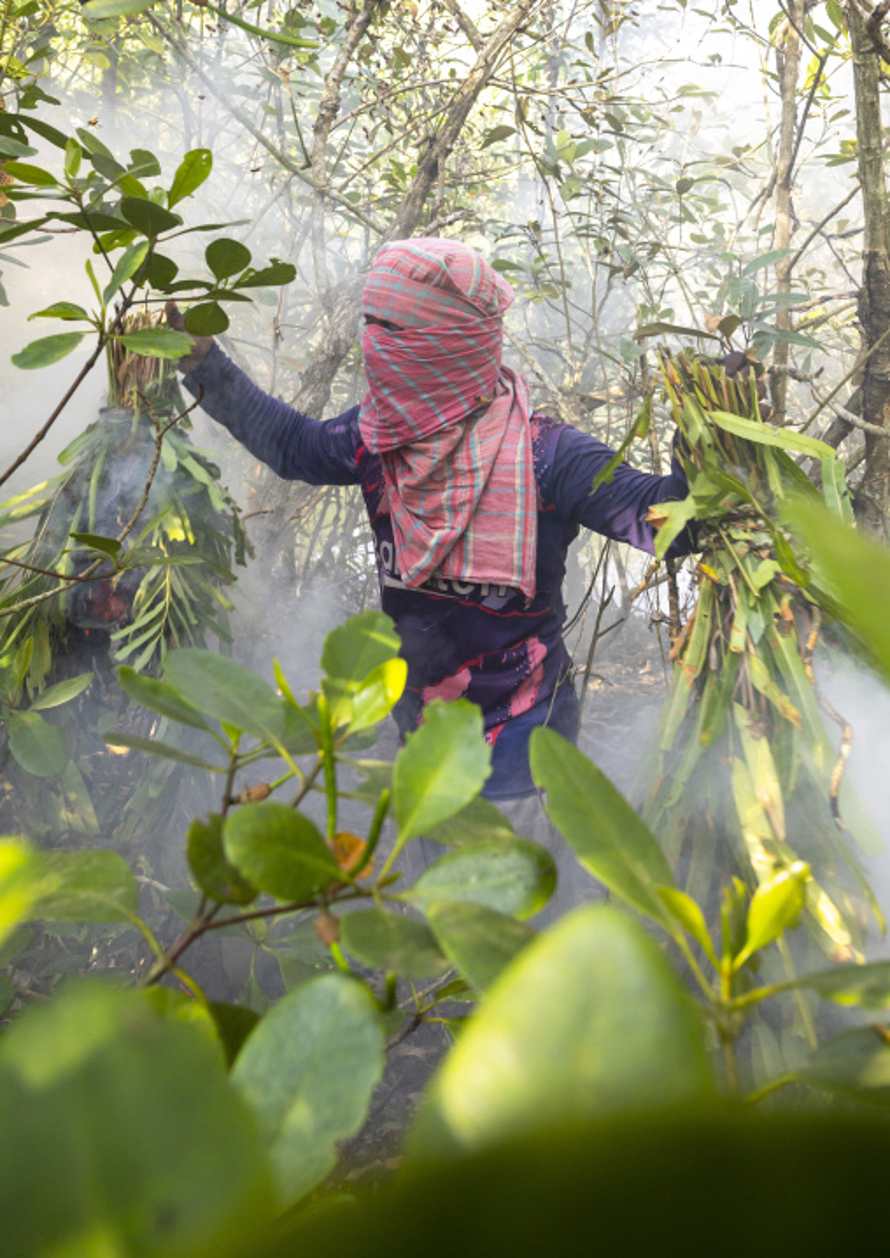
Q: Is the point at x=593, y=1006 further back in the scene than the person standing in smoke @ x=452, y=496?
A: no
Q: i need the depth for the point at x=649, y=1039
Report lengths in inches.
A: 14.7 inches
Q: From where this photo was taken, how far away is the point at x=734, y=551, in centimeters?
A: 89.0 centimeters
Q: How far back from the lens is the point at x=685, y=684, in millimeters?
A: 875 millimeters
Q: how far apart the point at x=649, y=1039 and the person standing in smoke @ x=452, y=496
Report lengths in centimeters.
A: 109.6 centimeters
